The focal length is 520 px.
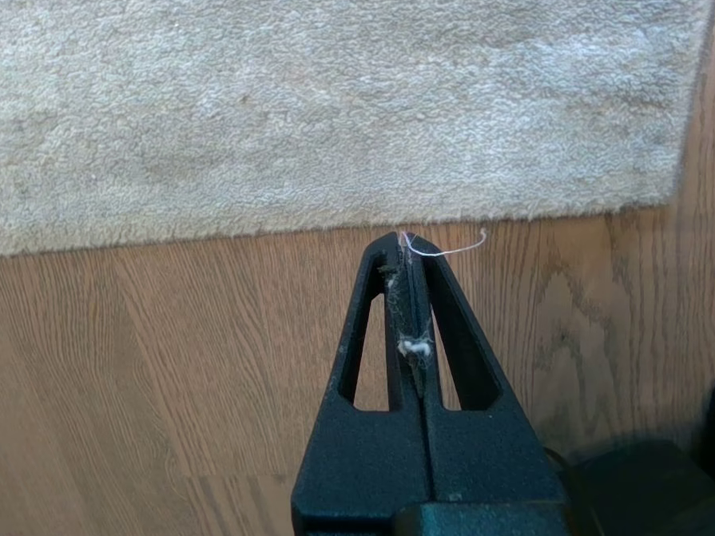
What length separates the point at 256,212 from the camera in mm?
441

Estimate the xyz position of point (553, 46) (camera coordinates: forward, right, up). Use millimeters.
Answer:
(379, 141, 160)

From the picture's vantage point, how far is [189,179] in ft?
1.43

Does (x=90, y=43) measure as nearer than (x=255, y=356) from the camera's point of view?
Yes

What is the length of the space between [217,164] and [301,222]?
0.272 ft

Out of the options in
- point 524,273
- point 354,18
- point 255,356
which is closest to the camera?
point 354,18

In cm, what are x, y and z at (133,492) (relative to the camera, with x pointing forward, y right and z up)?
(59.5, -26.0, -26.1)

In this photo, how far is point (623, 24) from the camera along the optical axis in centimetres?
37.0

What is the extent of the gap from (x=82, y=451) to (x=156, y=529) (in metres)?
0.13

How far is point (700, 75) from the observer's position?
392 mm

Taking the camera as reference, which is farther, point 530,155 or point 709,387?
point 709,387

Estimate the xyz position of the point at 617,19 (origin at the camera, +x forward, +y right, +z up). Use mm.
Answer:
(370, 184, 175)

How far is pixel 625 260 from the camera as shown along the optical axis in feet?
1.49

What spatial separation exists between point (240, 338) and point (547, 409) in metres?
0.31

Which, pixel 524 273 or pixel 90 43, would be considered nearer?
pixel 90 43

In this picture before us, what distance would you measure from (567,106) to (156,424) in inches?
19.67

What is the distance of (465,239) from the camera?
17.86 inches

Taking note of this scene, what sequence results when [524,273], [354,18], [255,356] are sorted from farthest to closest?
[255,356], [524,273], [354,18]

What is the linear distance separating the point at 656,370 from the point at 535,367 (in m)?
0.11

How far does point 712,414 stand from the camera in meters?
0.50

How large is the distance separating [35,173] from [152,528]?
0.43 meters

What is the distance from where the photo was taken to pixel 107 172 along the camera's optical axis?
438mm

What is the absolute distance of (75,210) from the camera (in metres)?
0.45
